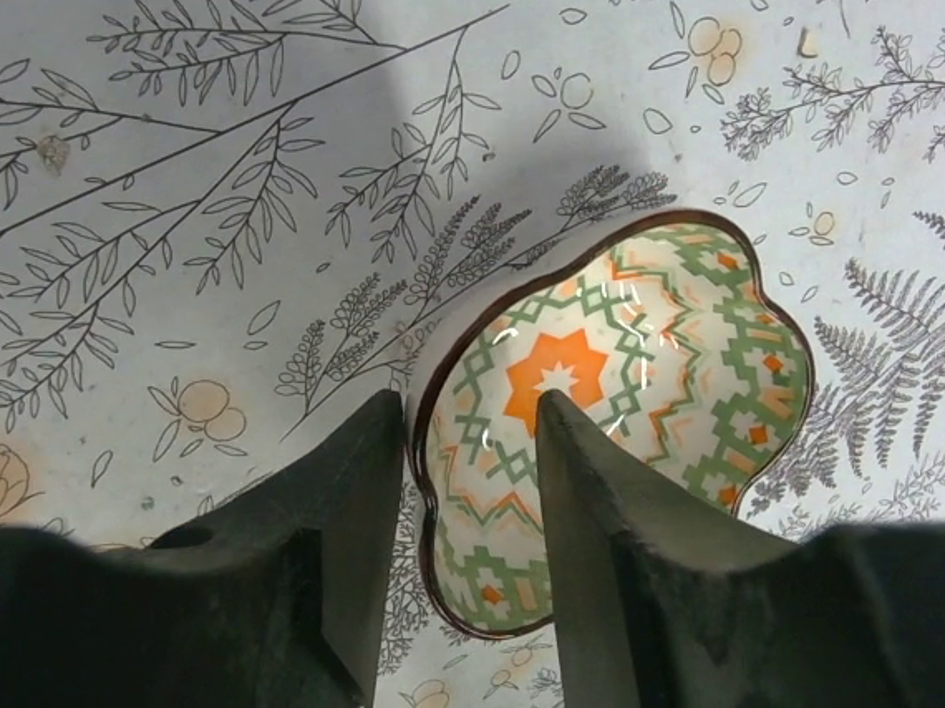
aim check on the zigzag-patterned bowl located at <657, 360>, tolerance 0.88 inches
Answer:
Nope.
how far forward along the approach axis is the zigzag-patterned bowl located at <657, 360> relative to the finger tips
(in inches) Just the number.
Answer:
1.1
